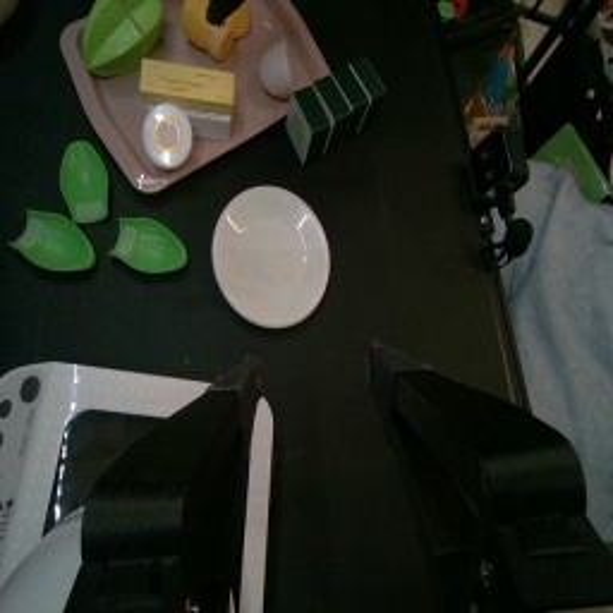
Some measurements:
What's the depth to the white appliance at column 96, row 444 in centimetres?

26.8 cm

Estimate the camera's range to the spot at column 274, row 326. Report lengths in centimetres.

32.9 cm

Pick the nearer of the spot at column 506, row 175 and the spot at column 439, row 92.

the spot at column 506, row 175

